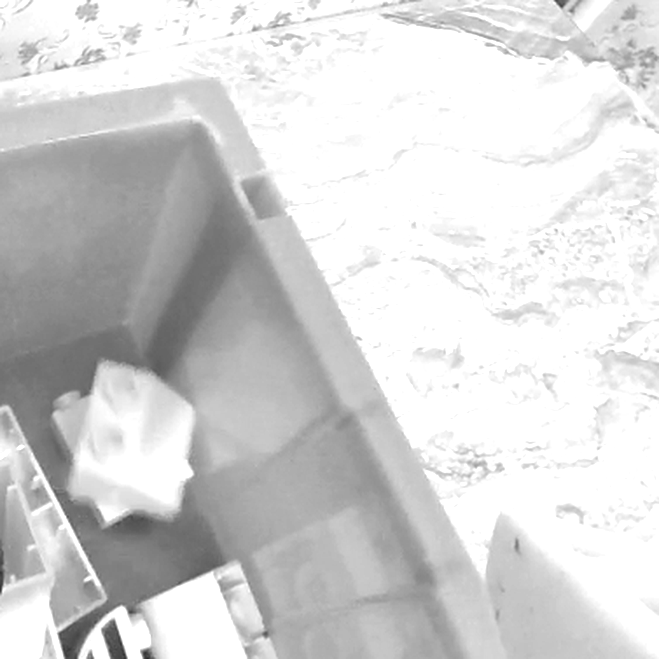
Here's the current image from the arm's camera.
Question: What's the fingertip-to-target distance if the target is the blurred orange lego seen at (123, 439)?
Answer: around 11.8 centimeters

